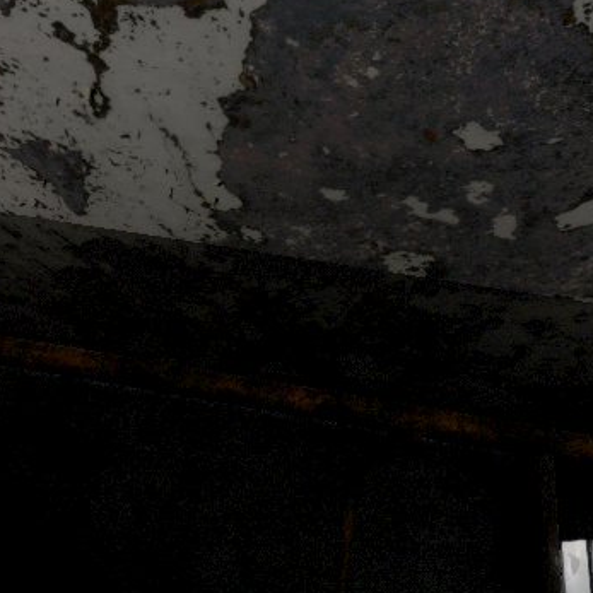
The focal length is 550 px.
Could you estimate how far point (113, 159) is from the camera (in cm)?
535

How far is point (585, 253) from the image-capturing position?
5.64 m

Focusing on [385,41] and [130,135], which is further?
[130,135]

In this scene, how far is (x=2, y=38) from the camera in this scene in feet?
13.3

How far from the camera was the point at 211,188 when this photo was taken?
5569 millimetres

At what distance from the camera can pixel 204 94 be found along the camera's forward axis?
4.32 m

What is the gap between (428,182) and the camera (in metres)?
4.94

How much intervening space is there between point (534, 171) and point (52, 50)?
13.3ft

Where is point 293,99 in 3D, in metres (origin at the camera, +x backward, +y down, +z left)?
(-4.23, -1.59, 0.03)

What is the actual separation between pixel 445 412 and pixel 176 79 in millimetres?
3173

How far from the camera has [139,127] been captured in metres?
4.82

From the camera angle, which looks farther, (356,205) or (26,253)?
(26,253)

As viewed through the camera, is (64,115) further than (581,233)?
No

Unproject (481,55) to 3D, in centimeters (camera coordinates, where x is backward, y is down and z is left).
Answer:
(-360, -165, -124)

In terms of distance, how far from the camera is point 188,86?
4.26 m

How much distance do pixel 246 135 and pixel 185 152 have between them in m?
0.72

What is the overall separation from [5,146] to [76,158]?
74 cm

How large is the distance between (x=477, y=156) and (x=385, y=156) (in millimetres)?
761

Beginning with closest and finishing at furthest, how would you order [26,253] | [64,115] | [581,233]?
[64,115]
[581,233]
[26,253]

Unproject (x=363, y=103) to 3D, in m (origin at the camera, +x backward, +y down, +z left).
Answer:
(-4.16, -1.53, -0.52)

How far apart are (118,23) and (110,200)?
103 inches

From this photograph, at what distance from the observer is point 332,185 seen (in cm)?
520

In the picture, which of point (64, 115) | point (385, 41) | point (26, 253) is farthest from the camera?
point (26, 253)
